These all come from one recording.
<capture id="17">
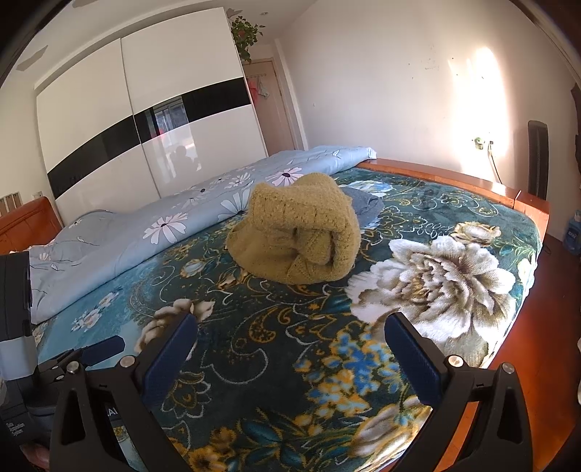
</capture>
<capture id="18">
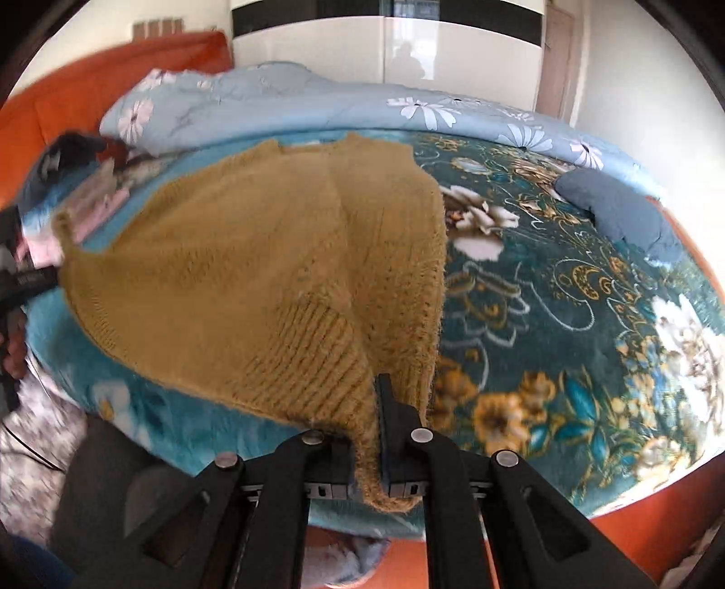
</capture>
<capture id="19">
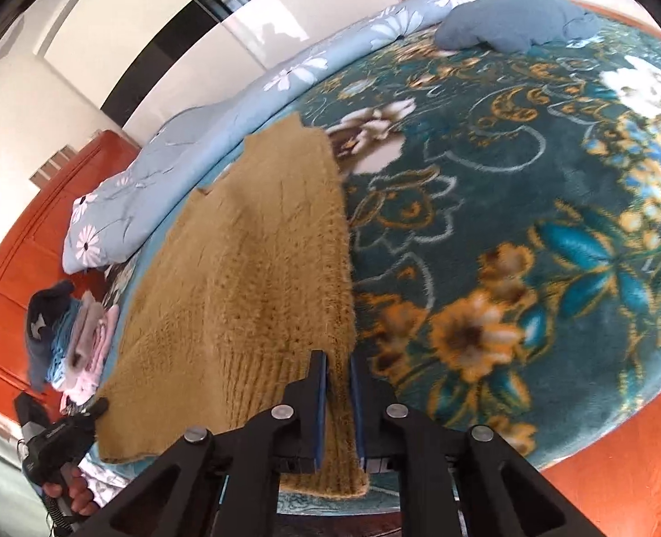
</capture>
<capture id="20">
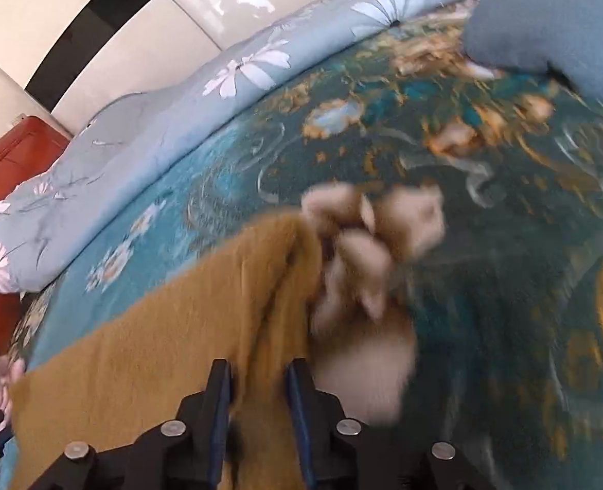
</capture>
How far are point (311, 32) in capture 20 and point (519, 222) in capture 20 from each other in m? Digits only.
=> 0.470
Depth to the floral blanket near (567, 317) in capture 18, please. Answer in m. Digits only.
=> 0.186
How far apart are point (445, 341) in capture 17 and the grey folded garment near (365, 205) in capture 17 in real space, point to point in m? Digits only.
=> 0.317
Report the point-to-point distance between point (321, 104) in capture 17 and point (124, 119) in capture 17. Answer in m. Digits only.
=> 2.434
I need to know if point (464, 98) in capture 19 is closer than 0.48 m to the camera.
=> Yes
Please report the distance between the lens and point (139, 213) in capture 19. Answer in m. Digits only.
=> 0.791
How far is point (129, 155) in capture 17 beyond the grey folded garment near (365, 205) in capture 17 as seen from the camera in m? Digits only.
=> 0.999
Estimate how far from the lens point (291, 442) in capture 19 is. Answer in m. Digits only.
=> 0.069
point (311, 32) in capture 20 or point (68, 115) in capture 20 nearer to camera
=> point (311, 32) in capture 20
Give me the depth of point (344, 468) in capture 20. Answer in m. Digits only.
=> 0.063
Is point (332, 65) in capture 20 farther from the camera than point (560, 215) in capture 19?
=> Yes
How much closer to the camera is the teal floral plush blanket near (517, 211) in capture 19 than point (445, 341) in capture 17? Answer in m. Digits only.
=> 0.064
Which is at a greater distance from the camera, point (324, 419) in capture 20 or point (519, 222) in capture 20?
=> point (519, 222) in capture 20
